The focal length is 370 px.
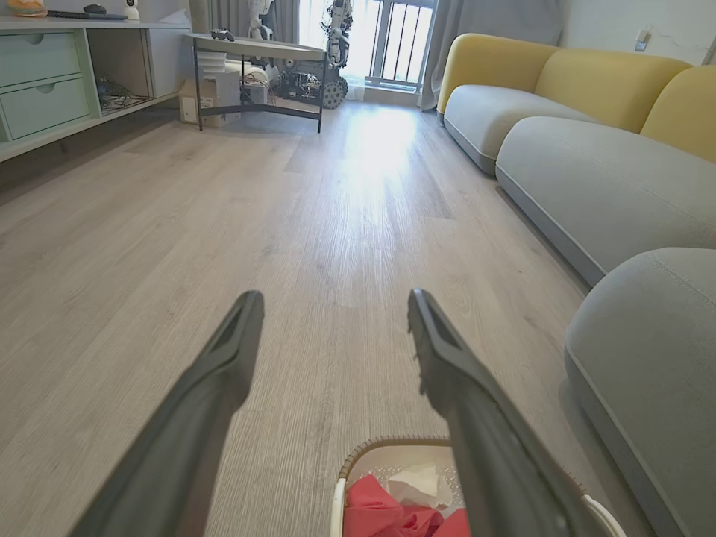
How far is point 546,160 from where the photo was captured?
4.374ft

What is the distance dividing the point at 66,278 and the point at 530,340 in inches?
45.10

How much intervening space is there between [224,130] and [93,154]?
0.762m

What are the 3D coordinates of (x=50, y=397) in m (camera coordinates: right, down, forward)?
(-0.535, 0.225, 0.601)

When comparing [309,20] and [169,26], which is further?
[309,20]

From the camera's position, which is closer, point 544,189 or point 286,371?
point 286,371

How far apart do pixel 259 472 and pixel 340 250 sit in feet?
2.262

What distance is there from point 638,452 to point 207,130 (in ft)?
7.493

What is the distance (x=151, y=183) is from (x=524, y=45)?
2684 mm

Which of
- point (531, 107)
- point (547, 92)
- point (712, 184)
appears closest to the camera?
point (712, 184)

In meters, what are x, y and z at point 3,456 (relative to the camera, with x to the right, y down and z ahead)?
(-0.535, 0.286, 0.511)

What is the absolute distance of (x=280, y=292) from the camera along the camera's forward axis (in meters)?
0.918

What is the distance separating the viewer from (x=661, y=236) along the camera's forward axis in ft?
2.719

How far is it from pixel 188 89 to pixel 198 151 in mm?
603

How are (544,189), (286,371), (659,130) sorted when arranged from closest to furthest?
(286,371), (544,189), (659,130)

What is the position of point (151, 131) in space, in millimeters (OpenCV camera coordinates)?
(-1154, -766, 1946)

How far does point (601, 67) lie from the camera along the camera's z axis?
6.461 feet

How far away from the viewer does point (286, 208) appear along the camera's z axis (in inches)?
52.77

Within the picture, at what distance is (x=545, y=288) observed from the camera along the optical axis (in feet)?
3.607

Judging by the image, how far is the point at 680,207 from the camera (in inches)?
32.16

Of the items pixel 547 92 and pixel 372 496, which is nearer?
pixel 372 496

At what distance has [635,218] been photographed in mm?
907

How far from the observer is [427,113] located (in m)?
3.379
